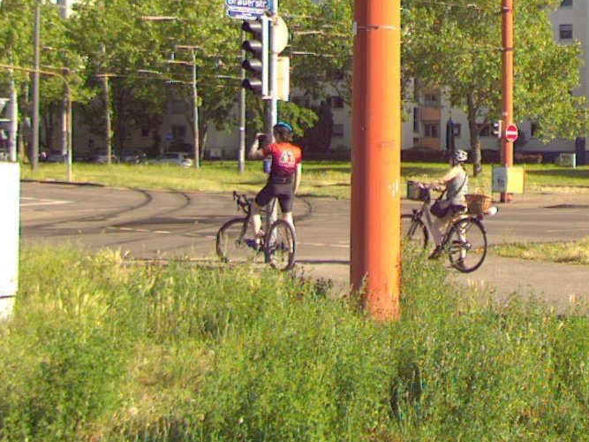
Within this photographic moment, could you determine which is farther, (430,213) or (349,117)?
(430,213)

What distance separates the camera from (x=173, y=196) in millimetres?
31148

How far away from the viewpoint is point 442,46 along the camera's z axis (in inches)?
1980

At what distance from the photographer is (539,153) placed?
2792 inches

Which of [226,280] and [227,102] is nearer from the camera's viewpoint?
[226,280]

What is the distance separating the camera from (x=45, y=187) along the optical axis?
35486 millimetres

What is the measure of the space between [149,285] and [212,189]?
2677 cm

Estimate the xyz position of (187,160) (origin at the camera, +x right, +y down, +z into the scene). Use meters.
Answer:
(-6.59, -3.78, 56.82)

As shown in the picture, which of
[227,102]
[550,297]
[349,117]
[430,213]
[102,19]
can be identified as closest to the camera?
[349,117]

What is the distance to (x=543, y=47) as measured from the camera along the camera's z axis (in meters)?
54.6

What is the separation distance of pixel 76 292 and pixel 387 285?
9.33ft

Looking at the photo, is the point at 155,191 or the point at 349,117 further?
the point at 155,191

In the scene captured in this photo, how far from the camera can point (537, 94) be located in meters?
51.6

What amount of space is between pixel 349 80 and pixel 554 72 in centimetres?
4889

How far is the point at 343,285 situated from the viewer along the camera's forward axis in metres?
7.95

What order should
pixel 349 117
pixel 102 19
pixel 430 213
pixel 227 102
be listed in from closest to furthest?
pixel 349 117, pixel 430 213, pixel 102 19, pixel 227 102

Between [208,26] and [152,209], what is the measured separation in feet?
105

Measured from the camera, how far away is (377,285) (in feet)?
24.7

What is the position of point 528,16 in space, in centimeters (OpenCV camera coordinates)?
(1572, -1317, 5607)

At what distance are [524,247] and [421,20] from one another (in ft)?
135

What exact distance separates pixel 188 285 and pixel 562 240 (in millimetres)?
7664

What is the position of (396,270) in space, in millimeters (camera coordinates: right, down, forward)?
(943, 439, 7981)

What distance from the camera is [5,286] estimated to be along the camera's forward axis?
9.55 meters
